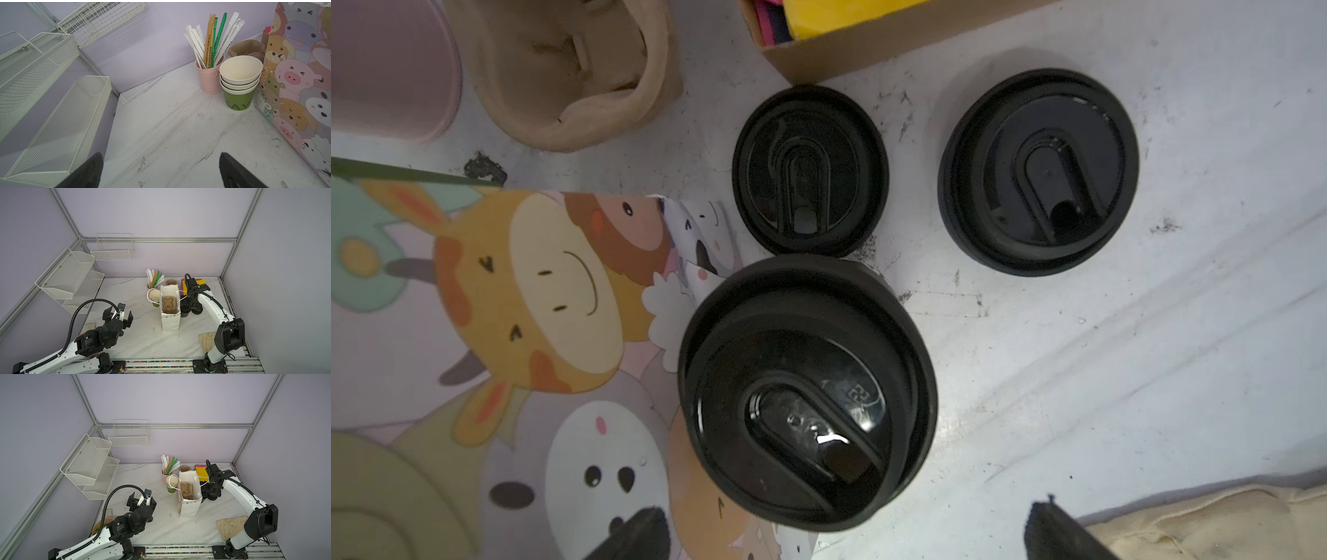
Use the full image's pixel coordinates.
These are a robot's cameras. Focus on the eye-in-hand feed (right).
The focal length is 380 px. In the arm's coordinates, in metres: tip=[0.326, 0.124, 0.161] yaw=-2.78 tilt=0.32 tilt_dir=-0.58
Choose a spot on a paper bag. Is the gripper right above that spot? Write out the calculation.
Paper bag: at (480, 330)
Going straight down, the gripper lands at: (853, 465)
Offset right in the picture ~ -0.083 m
Offset up in the picture ~ 0.045 m
Picture right, in the arm's axes = (cos(yaw), sin(yaw)) = (cos(-2.78), sin(-2.78)) = (-0.935, -0.354)
Picture up, in the arm's axes = (-sin(yaw), cos(yaw)) = (0.354, -0.935)
Move = offset right * picture right + offset up * picture up = -0.083 * (-0.935, -0.354) + 0.045 * (0.354, -0.935) = (0.094, -0.013) m
Goal = tip + move = (0.326, 0.124) + (0.094, -0.013) = (0.420, 0.111) m
Length of the move = sqrt(0.094**2 + (-0.013)**2) = 0.095 m
Lined up (within 0.02 m)? 0.095 >= 0.02, so no
